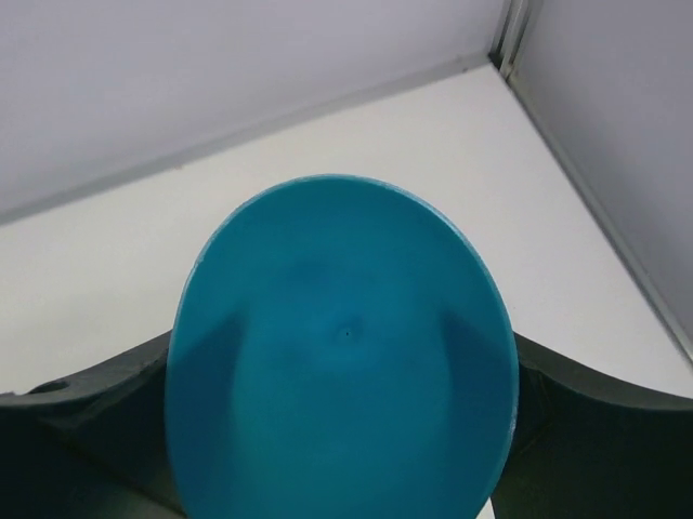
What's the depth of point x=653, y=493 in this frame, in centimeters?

3.4

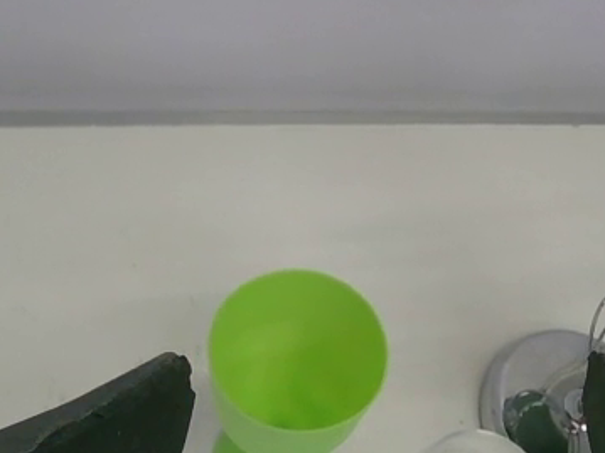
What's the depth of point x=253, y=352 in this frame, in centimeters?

35.6

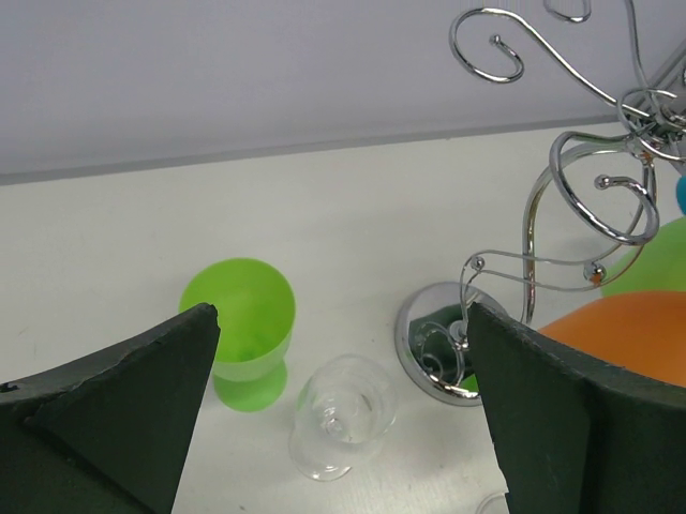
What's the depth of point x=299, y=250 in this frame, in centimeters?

53.2

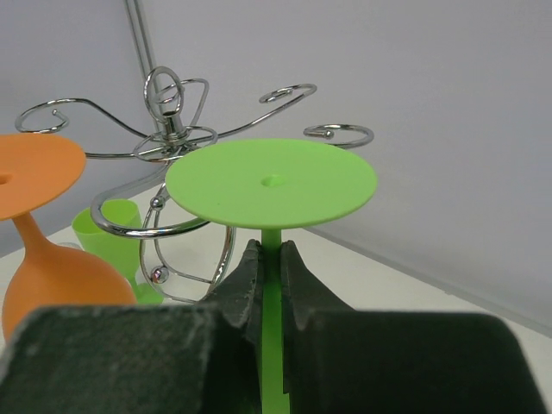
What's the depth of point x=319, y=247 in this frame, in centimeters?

62.7

